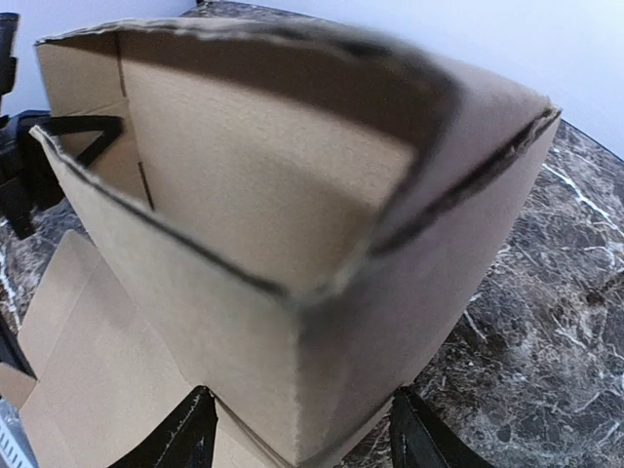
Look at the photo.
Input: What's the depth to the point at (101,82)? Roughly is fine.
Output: 20 cm
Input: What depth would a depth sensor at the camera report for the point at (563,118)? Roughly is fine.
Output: 42 cm
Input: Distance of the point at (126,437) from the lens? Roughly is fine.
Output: 24 cm
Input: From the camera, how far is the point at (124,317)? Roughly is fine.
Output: 29 cm
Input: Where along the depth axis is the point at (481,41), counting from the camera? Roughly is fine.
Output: 42 cm
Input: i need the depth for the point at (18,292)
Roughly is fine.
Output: 32 cm
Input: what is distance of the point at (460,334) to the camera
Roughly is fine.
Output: 28 cm
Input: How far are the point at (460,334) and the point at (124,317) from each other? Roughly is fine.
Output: 32 cm
